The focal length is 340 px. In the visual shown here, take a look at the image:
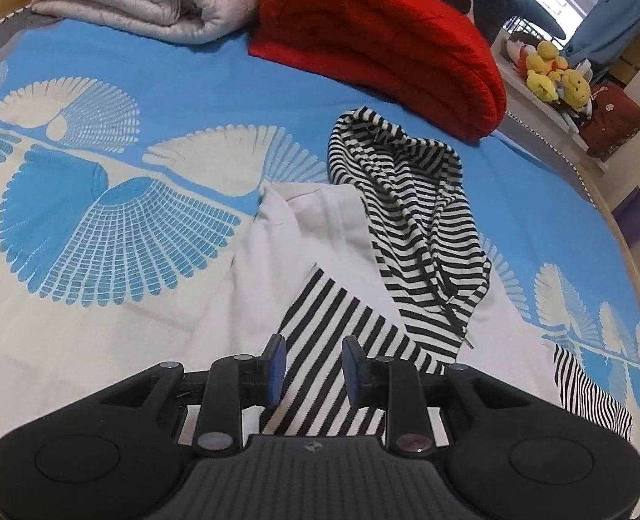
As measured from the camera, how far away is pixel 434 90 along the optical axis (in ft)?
1.95

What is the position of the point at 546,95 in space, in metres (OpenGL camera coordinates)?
(0.869, 0.632, -0.959)

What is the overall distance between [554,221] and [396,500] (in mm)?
878

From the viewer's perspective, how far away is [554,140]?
3.619 ft

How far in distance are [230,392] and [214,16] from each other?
0.59 metres

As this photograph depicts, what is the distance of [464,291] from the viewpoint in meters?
0.39

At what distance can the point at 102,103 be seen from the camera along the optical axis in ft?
1.12

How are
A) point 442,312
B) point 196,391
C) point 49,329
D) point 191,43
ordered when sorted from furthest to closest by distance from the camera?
point 191,43 > point 442,312 > point 49,329 > point 196,391

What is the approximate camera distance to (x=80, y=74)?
355 mm

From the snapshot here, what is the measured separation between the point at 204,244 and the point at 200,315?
0.07 metres

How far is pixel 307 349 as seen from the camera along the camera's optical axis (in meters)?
0.28

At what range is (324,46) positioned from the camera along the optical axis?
548 millimetres

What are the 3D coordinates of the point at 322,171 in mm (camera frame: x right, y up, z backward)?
(3, 114, -424)

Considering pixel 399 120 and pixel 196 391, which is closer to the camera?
pixel 196 391

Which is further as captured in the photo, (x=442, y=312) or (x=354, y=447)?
(x=442, y=312)

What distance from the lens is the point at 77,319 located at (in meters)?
0.21

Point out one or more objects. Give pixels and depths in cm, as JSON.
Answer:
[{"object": "black-and-white striped hood", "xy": [416, 211], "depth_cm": 43.8}, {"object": "folded red blanket", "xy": [383, 34], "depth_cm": 49.7}, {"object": "bed sheet", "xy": [97, 162], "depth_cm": 29.1}, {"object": "small white hoodie", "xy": [279, 248], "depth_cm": 31.2}]

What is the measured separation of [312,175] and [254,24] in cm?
41.1
